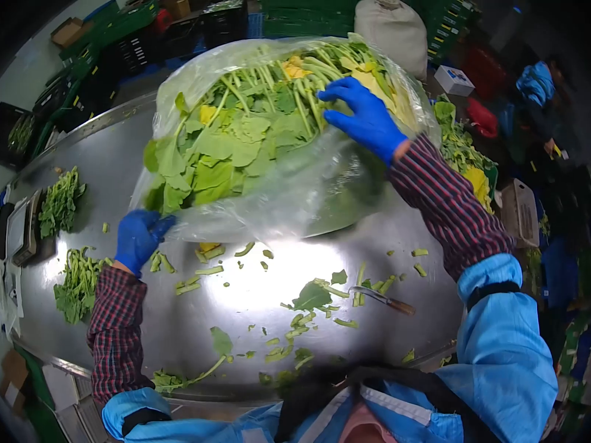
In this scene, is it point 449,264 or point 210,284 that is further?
point 210,284

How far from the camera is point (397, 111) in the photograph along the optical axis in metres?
0.419

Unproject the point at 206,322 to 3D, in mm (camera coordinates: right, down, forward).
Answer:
(-227, 256, 505)

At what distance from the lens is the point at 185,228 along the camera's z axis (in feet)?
1.171

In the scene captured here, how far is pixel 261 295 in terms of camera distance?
21.71 inches

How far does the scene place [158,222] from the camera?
0.339 metres

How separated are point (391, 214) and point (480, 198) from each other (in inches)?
20.45

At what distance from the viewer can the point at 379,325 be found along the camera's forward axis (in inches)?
21.13

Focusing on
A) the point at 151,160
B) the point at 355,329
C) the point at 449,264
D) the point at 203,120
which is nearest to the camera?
the point at 449,264

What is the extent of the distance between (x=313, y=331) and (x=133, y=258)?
1.478ft

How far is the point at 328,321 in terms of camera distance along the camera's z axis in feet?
1.779

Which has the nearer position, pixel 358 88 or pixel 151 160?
pixel 358 88

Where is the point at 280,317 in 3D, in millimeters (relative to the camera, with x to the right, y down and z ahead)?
(-36, 241, 537)

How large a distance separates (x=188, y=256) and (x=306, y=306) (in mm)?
335

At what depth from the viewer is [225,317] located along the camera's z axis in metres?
0.520

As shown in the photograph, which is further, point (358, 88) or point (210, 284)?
point (210, 284)

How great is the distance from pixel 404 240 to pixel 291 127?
0.465 meters

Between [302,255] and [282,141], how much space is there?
0.329 m

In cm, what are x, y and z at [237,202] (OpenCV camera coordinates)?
(-8.3, -2.7, 32.1)

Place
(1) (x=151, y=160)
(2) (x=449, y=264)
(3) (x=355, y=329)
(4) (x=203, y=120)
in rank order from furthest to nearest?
(3) (x=355, y=329), (4) (x=203, y=120), (1) (x=151, y=160), (2) (x=449, y=264)

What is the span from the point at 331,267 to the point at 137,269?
0.459 m

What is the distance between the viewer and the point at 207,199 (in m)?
0.369

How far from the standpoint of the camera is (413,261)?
0.598 metres
